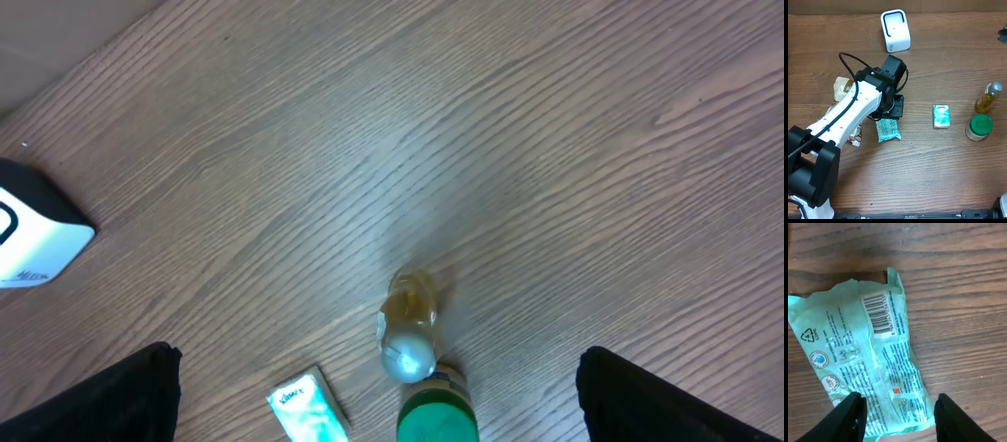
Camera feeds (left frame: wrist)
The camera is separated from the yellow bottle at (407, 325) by 23.9 cm.
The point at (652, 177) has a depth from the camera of 37.1 cm.
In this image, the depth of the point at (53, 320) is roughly 42.4 cm.
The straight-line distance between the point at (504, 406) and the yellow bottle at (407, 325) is 21.6 cm.
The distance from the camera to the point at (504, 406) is 38.7 cm.
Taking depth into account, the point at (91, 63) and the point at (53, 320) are 27.8 cm apart.
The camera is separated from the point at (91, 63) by 41.5 cm.
